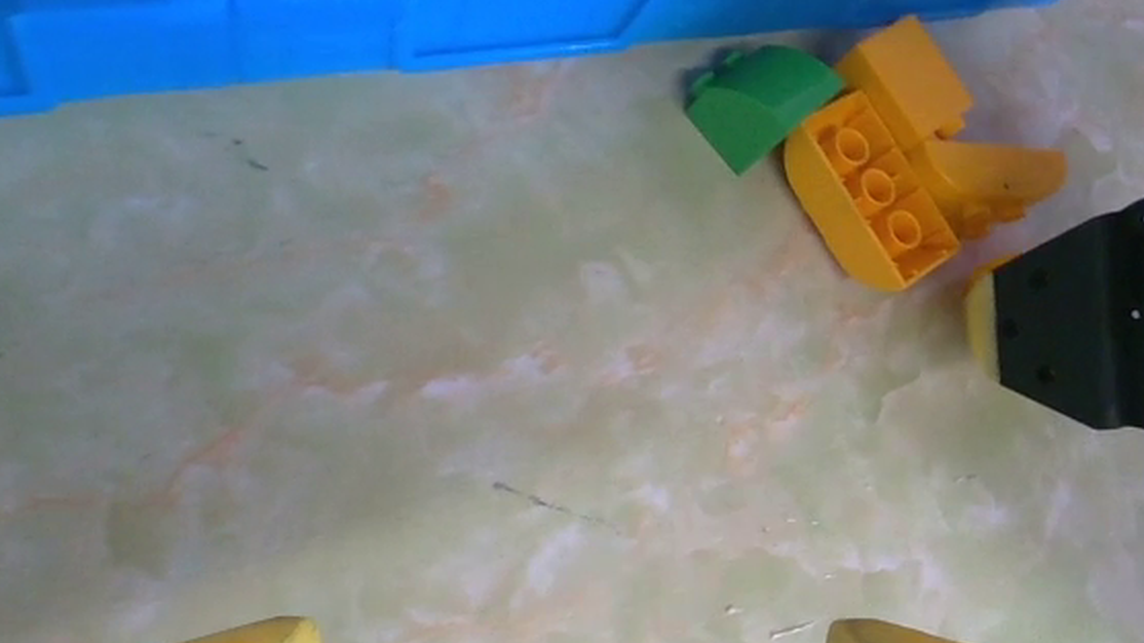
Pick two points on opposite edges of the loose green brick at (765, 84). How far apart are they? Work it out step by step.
Actual size ≈ 4.0 cm
Edges: (705, 137), (802, 52)
Apparent size = √((802 − 705)² + (137 − 52)²) = 129 px
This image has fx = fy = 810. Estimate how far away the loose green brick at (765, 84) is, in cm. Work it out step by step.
Distance from the camera = focal length × actual size / apparent size = 810 × 4.0 / 129 = 25.1 cm
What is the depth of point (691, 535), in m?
0.236
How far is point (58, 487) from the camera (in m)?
0.188
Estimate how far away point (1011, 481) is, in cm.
28.0
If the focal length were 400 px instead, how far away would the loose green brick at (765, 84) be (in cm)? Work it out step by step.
Distance from the camera = focal length × actual size / apparent size = 400 × 4.0 / 129 = 12.4 cm
